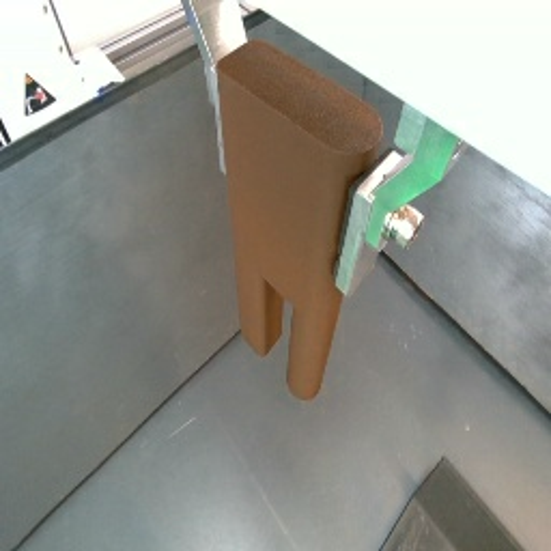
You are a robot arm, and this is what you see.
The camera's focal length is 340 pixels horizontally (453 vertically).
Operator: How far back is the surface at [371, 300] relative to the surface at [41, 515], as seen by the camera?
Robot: How much farther the surface at [371, 300] is than the surface at [41, 515] from the camera: 107mm.
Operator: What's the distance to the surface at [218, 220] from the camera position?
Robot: From where the picture was taken, the surface at [218, 220] is about 356mm away.
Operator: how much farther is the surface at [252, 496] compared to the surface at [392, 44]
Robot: The extra depth of the surface at [252, 496] over the surface at [392, 44] is 235mm.
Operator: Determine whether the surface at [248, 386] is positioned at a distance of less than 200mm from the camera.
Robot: Nope.
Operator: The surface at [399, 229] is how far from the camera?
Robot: From the viewpoint of this photo, the surface at [399, 229] is 102mm away.
